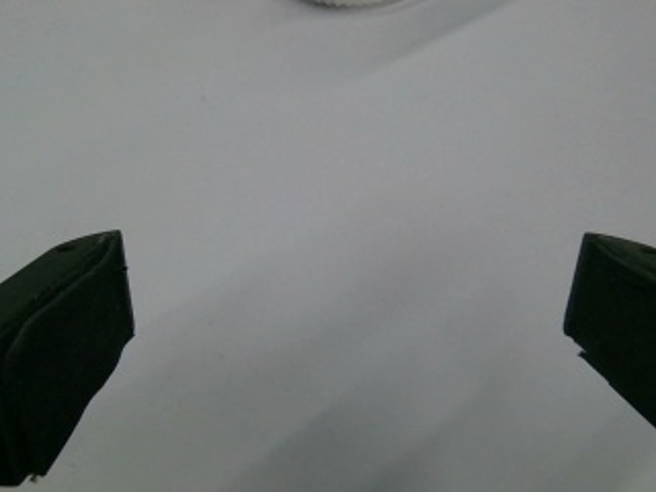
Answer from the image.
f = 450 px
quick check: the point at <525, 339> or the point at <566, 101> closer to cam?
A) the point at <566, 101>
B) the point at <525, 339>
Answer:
B)
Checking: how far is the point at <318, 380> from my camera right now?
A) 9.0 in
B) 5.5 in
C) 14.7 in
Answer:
B)
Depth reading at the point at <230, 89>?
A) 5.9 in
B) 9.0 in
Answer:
B)
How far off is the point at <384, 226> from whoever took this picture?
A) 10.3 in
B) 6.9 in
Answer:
B)
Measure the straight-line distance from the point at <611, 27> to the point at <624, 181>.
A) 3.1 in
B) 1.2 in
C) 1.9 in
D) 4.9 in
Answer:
D)
